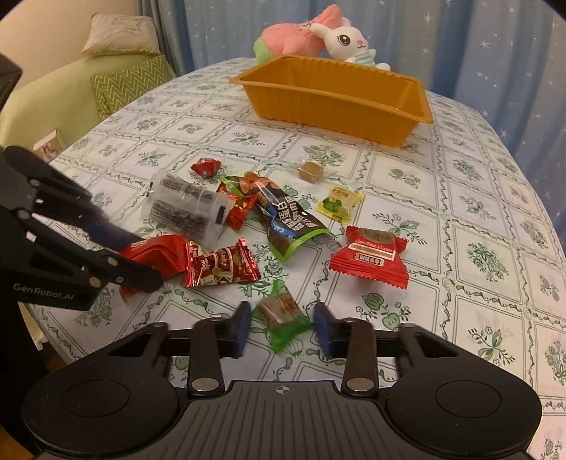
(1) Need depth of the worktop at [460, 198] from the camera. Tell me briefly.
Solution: Maybe 25.8 cm.
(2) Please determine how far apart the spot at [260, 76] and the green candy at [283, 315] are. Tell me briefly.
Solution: About 37.7 cm, straight-line.
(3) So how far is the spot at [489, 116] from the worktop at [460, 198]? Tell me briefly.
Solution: It's about 61.4 cm.
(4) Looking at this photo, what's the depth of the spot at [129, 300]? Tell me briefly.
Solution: Depth: 17.2 cm.
